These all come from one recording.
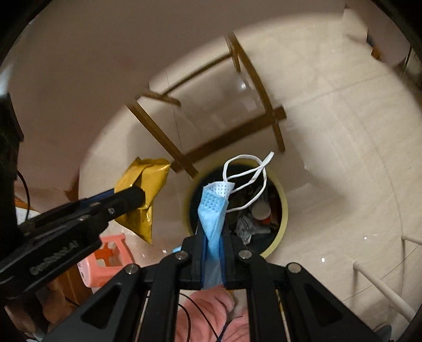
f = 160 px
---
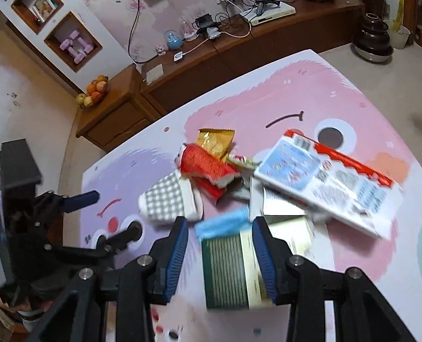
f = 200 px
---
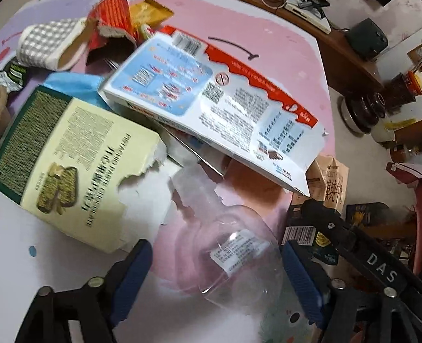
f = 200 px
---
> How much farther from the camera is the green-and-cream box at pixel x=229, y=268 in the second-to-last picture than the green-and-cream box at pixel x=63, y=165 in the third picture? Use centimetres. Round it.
10 centimetres
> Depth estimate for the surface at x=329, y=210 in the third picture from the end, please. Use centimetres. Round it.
42 centimetres
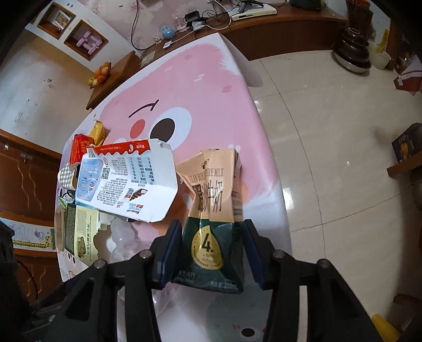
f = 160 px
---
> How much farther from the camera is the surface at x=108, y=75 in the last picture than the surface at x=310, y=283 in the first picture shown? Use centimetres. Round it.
82 centimetres
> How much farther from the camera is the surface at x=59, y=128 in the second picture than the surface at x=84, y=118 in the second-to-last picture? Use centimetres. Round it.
190 centimetres
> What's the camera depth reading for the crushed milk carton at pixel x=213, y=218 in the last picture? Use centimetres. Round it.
10 centimetres
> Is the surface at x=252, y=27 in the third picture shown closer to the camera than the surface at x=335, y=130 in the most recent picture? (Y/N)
Y
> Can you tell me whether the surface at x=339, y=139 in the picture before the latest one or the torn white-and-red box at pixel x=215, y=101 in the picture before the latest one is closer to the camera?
the torn white-and-red box at pixel x=215, y=101 in the picture before the latest one
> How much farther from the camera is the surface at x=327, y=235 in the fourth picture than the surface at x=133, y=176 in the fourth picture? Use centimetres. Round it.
44 centimetres
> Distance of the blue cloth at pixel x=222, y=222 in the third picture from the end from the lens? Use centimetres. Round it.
25 centimetres
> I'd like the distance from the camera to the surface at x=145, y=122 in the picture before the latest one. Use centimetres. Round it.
14 centimetres
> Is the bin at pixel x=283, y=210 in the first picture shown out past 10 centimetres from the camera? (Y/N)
Y
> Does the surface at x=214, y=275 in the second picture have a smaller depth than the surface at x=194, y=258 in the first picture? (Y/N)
N
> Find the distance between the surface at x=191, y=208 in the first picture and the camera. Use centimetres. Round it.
39 centimetres
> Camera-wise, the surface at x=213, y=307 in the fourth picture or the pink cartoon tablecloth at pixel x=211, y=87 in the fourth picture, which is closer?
the surface at x=213, y=307 in the fourth picture
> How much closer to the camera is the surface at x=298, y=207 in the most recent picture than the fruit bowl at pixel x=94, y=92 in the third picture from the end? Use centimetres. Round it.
37 centimetres
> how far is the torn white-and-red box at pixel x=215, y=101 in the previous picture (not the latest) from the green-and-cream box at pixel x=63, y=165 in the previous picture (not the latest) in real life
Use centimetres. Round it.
12 centimetres
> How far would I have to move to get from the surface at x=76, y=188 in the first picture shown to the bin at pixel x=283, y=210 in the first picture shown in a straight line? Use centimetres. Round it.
213 centimetres
